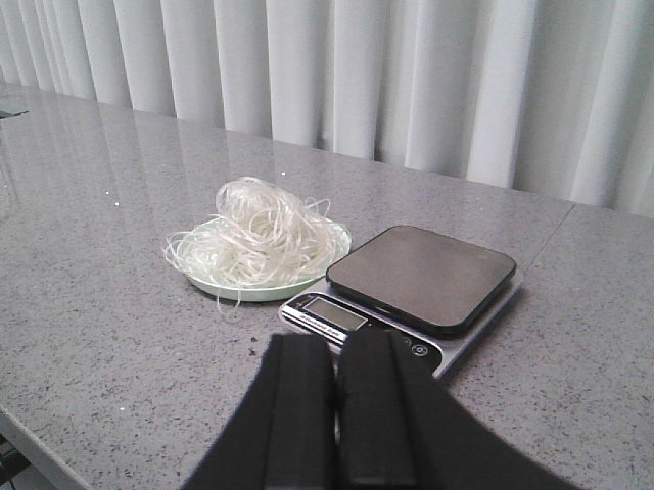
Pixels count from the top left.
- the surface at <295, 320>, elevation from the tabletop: 0.021m
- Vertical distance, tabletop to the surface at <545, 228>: 0.000m
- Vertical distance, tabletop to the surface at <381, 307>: 0.031m
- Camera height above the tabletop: 0.277m
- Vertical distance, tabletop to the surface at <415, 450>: 0.216m
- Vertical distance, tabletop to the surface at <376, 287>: 0.036m
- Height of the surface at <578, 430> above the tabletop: 0.000m
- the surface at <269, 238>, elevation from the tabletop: 0.055m
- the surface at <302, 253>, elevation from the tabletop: 0.036m
